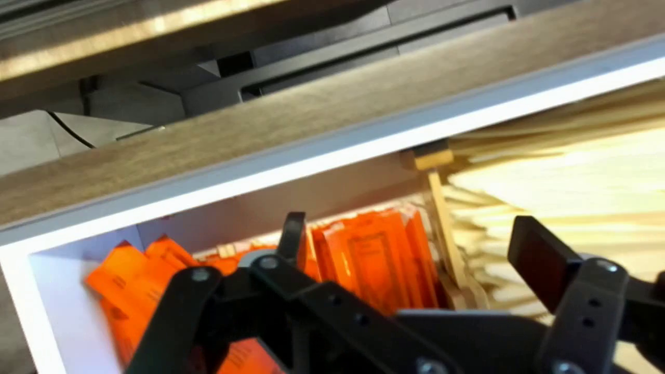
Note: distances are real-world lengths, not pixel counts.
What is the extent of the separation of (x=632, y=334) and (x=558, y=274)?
0.024 m

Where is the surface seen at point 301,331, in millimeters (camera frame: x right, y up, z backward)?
(-9, -36, -95)

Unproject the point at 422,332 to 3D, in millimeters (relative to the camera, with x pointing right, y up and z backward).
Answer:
(20, -34, -90)

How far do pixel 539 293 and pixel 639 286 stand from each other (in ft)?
0.098

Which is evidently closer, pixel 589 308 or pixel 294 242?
pixel 589 308

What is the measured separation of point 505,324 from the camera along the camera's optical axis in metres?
0.093

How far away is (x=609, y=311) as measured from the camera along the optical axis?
8.8 cm

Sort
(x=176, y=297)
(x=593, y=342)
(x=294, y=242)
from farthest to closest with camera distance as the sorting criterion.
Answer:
1. (x=294, y=242)
2. (x=176, y=297)
3. (x=593, y=342)

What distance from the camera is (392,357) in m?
0.072

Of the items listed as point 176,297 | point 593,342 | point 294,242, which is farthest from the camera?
point 294,242

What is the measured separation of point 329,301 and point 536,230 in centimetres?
9.1

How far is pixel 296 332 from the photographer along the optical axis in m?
0.096

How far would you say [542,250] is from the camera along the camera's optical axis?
135 millimetres

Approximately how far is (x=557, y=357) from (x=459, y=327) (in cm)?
2.3

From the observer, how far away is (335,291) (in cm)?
9.5

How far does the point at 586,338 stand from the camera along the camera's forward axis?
78 mm

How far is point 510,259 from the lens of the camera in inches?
6.32

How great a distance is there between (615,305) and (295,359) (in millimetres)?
79

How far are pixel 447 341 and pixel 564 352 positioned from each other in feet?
0.077

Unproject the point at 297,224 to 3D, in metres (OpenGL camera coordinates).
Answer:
(-0.014, -0.014, -0.143)

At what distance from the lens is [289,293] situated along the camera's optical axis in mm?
97

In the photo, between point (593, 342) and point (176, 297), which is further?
point (176, 297)
